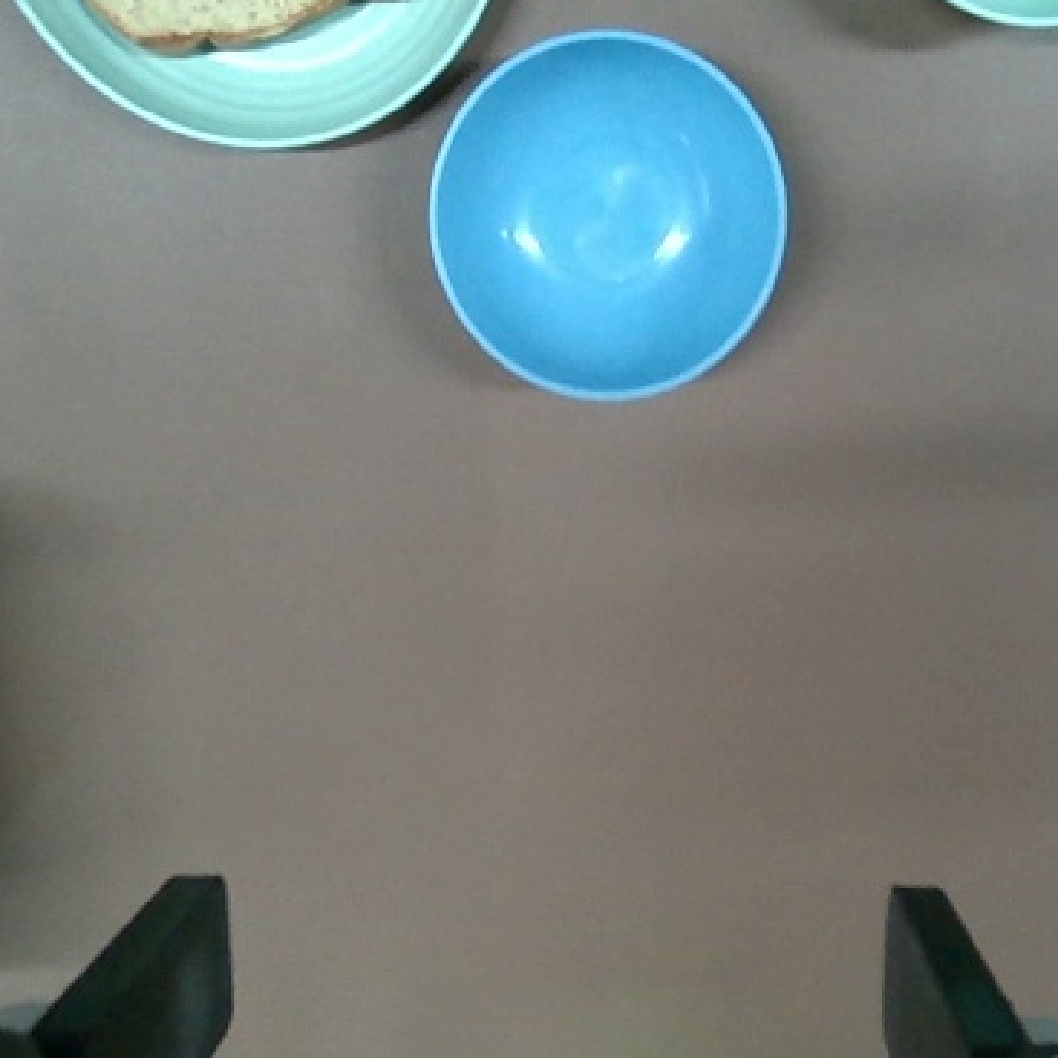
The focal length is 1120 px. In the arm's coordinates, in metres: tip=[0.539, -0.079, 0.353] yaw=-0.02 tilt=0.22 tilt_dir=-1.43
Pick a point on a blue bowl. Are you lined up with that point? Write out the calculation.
Blue bowl: pixel (609, 185)
Going straight down, the gripper lands at: (575, 427)
Offset right in the image ≈ 0.018 m
Offset up in the image ≈ 0.104 m
Image right, in the arm's axes = (cos(yaw), sin(yaw)) = (cos(-0.02), sin(-0.02)) = (1.000, -0.020)
Image up, in the arm's axes = (-sin(yaw), cos(yaw)) = (0.020, 1.000)
Move = offset right × image right + offset up × image up = 0.018 × (1.000, -0.020) + 0.104 × (0.020, 1.000) = (0.020, 0.104) m
New position = tip + move = (0.539, -0.079) + (0.020, 0.104) = (0.559, 0.025) m
Length of the move = √(0.020² + 0.104²) = 0.106 m
Lined up (within 0.02 m)? 0.106 ≥ 0.02, so no
